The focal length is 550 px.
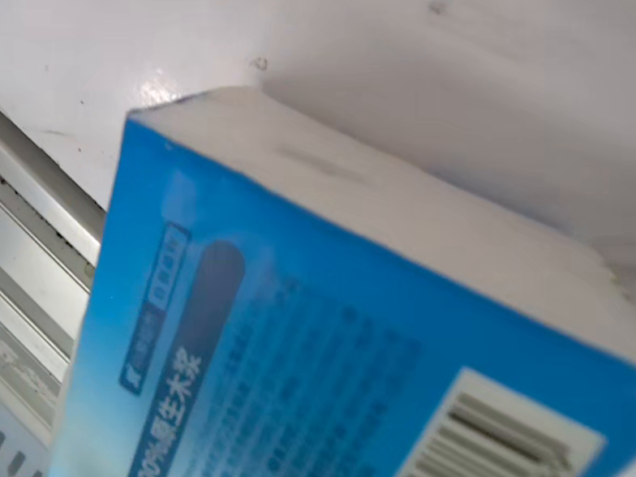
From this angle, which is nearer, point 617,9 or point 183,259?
point 183,259

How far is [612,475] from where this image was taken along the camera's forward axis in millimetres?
83

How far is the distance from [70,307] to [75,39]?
8.2 cm

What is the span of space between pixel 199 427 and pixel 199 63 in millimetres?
95

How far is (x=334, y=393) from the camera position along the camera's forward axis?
0.286 feet

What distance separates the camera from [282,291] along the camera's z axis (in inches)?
3.34

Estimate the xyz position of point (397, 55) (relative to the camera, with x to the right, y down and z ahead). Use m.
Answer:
(0.017, -0.040, 0.140)

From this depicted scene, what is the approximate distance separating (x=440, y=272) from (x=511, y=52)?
7.2cm

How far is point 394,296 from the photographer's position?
8.2 centimetres

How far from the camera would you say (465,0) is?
0.443 feet

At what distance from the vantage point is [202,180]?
3.29 inches

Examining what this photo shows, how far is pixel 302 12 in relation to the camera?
0.142 m

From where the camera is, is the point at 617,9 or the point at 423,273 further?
the point at 617,9

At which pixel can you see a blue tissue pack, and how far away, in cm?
[297, 423], 9.0 cm

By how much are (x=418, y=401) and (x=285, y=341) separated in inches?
0.86

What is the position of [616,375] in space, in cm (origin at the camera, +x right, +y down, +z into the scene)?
(3.9, 1.8, 8.0)

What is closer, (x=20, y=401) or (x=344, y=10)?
(x=344, y=10)

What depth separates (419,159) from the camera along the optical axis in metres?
0.144
